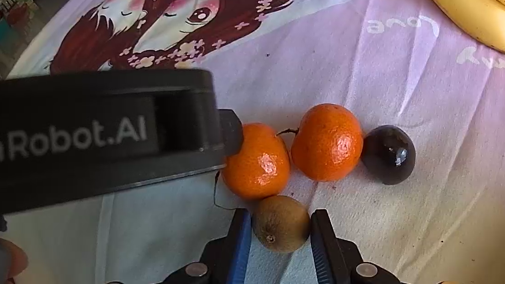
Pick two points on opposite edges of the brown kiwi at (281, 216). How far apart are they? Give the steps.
Actual size ≈ 2.5 cm
Opposite edges: (277, 252), (284, 196)
Apparent size = sqrt((284 - 277)^2 + (252 - 196)^2) = 56 px
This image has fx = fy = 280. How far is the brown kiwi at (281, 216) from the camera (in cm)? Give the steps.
Distance from the camera = focal length * actual size / apparent size = 280 * 2.5 / 56 = 12.5 cm
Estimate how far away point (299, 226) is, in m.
0.115
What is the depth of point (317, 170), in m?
0.122
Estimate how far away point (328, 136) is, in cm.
11.8
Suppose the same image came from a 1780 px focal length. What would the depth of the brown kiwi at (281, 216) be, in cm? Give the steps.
Distance from the camera = focal length * actual size / apparent size = 1780 * 2.5 / 56 = 79.5 cm
